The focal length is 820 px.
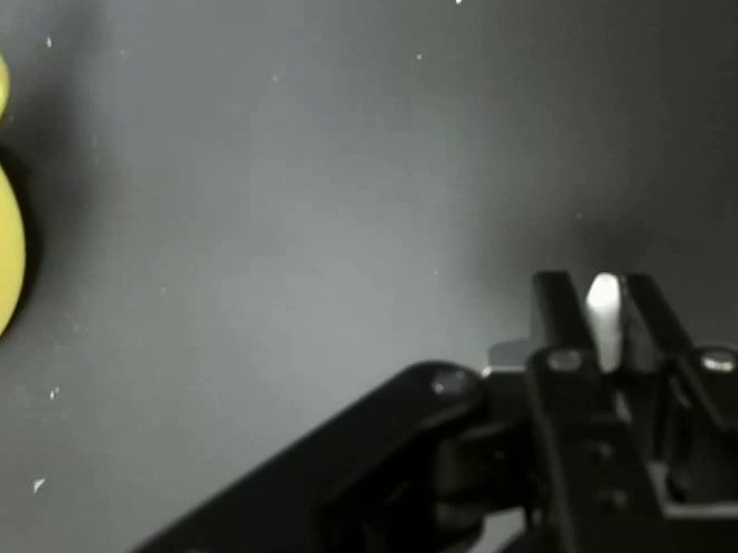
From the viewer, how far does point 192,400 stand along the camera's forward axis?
24.4 centimetres

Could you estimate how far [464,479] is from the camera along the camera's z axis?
0.402 ft

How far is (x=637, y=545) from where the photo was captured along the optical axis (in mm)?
79

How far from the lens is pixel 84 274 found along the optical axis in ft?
0.796

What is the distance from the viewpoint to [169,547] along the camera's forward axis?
3.63 inches

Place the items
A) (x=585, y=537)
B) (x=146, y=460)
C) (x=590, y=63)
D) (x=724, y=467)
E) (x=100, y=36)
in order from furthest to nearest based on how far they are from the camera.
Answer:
(x=146, y=460) > (x=100, y=36) > (x=590, y=63) > (x=724, y=467) > (x=585, y=537)

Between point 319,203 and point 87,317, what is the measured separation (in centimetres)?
7.7

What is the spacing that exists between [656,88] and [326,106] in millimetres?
86

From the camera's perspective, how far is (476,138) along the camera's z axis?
0.211 m

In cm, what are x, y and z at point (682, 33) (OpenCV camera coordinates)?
(7.8, -6.1, 19.5)

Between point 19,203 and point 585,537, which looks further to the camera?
point 19,203

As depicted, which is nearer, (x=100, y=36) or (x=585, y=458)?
(x=585, y=458)

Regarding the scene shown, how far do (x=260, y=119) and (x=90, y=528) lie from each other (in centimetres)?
13.5

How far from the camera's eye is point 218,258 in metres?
0.233

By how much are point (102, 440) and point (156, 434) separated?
0.017 meters

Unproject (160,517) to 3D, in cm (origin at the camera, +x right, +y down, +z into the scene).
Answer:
(-6.1, 7.1, 25.5)

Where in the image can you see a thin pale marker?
(606, 319)

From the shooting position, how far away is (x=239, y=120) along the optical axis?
224 millimetres
